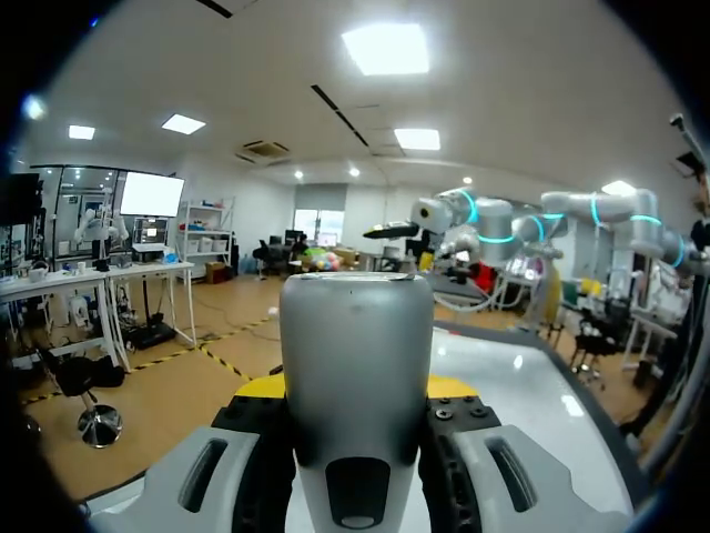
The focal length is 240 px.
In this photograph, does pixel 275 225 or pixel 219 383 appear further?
pixel 275 225

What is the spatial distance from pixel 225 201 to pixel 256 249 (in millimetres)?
1278

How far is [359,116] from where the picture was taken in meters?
2.461

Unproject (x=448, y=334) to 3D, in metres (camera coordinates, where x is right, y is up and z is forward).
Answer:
(0.280, -0.191, 0.696)

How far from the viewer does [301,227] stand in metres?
5.480

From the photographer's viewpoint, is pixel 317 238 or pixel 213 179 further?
pixel 317 238

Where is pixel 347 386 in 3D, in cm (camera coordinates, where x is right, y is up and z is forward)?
(-0.4, -3.4, 6.5)

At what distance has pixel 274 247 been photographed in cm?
484.1

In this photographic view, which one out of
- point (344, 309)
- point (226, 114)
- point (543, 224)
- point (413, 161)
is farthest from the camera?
point (413, 161)

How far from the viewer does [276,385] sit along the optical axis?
8.6 cm

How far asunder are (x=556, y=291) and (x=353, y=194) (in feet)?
14.360

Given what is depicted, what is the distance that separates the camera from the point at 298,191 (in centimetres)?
547.2

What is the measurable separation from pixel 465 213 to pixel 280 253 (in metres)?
4.786

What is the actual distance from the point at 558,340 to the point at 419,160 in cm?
343.7

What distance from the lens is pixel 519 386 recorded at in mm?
384

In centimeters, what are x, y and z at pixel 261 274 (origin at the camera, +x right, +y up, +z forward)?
(-226.4, -0.3, 503.6)

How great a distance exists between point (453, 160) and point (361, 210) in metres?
2.315

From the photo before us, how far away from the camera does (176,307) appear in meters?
2.401

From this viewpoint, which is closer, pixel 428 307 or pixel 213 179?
pixel 428 307

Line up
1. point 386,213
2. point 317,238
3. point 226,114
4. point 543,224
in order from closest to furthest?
point 543,224 < point 226,114 < point 386,213 < point 317,238

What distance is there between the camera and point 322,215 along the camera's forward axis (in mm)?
5310

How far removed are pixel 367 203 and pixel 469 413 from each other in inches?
204.27

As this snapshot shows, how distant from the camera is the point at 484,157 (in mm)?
2955
